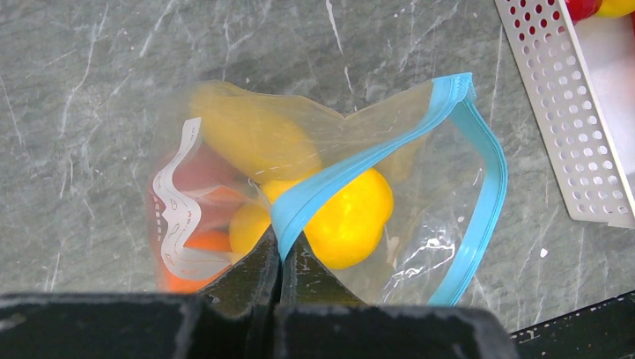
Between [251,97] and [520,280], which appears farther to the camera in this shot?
[520,280]

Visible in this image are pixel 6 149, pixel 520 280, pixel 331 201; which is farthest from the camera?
pixel 520 280

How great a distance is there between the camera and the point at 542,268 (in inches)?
16.68

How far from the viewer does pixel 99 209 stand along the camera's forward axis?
338 millimetres

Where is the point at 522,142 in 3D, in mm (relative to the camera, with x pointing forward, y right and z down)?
(429, 228, -40)

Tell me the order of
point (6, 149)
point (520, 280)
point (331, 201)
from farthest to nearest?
1. point (520, 280)
2. point (6, 149)
3. point (331, 201)

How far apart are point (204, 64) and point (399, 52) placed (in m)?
0.201

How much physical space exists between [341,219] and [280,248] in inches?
4.92

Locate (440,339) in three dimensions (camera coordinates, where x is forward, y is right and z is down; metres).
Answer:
(0.032, 0.010, 0.014)

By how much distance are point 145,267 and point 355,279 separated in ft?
0.659

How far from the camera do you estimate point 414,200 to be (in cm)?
39.9

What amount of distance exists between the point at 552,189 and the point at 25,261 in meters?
0.537

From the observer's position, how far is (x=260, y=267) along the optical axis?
0.313ft

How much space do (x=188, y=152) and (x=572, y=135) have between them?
0.380m

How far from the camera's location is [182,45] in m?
0.362

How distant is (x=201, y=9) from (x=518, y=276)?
432mm

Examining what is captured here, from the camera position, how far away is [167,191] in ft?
1.076

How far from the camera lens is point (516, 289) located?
41.6 cm

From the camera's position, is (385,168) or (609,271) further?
(609,271)

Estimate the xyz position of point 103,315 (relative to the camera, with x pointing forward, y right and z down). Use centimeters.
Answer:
(3.2, -1.9, 1.2)

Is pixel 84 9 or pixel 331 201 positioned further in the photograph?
pixel 84 9

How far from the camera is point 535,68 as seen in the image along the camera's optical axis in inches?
15.95

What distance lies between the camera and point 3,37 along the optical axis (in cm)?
33.0
